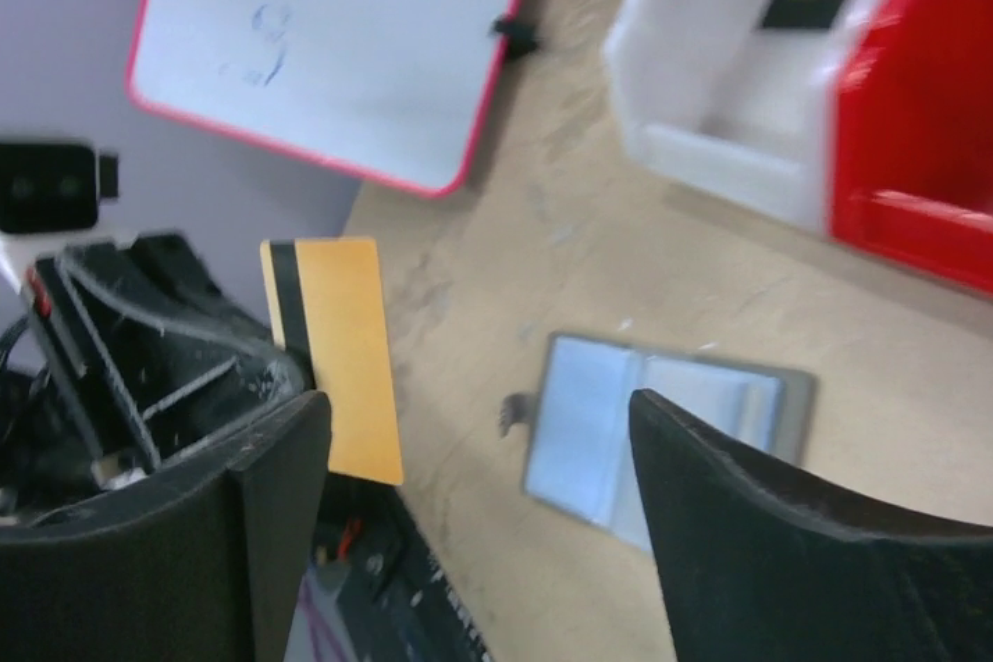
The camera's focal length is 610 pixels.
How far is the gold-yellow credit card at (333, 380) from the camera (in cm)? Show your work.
Physical size ≈ 8.3 cm
Edges: (317, 239), (345, 473)
Apparent size = √((345 - 317)² + (473 - 239)²) = 236 px
Distance = focal length × physical size / apparent size = 610 × 8.3 / 236 = 21.5 cm
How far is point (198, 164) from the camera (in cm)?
61.2
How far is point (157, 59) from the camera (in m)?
0.48
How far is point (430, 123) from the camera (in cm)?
46.5
